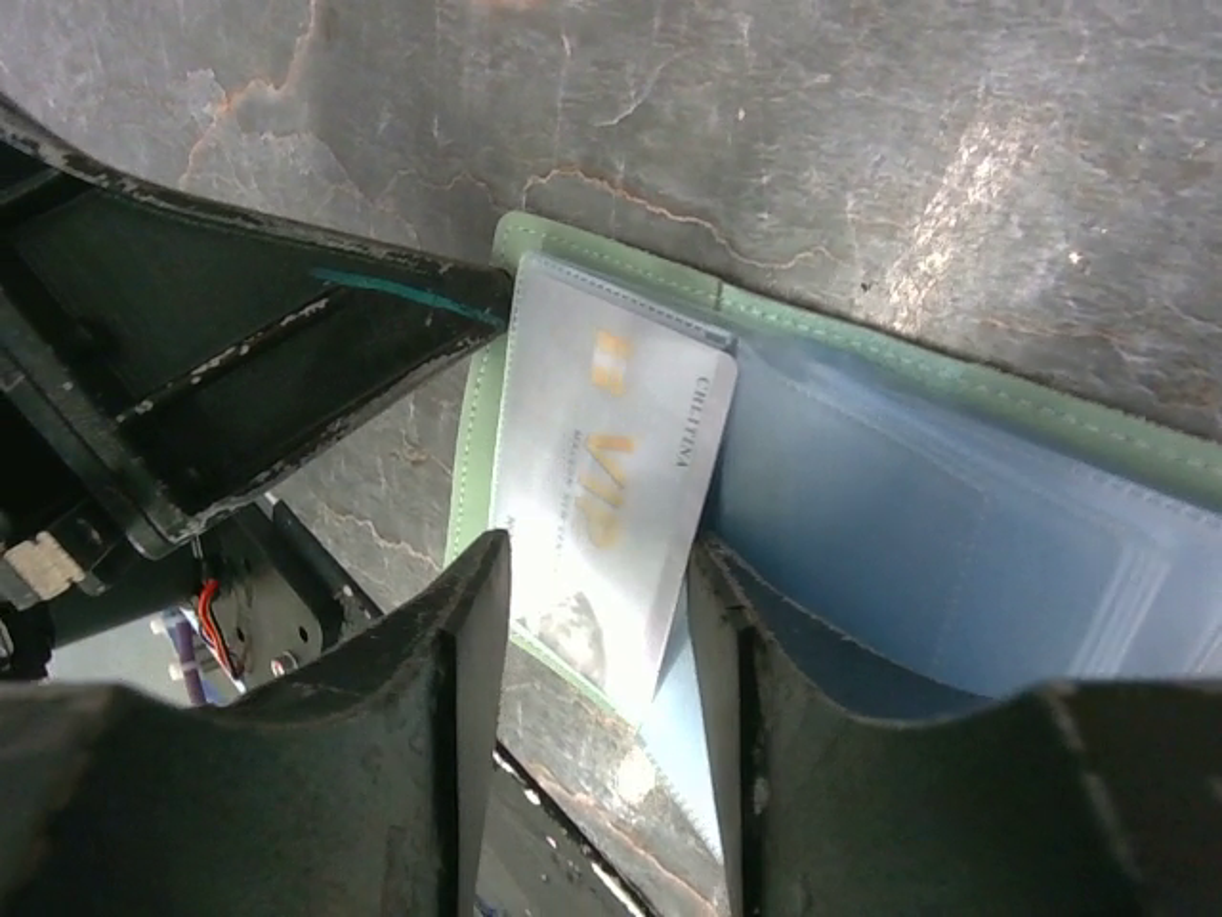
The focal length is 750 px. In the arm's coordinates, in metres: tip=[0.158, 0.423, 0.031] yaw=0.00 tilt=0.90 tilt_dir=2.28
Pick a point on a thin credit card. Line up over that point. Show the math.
Thin credit card: at (617, 383)
Where the gripper would land: (630, 534)
Offset right in the image ≈ -0.002 m
Offset up in the image ≈ 0.032 m
Image right, in the arm's axes = (cos(yaw), sin(yaw)) = (cos(0.00), sin(0.00)) = (1.000, 0.000)
Image up, in the arm's axes = (-sin(yaw), cos(yaw)) = (0.000, 1.000)
Move = offset right * image right + offset up * image up = -0.002 * (1.000, 0.000) + 0.032 * (0.000, 1.000) = (-0.002, 0.032) m
Target = tip + move = (0.158, 0.423) + (-0.002, 0.032) = (0.156, 0.455) m
Distance to move = sqrt((-0.002)^2 + 0.032^2) = 0.032 m
Already lined up (within 0.02 m)? 0.032 >= 0.02, so no
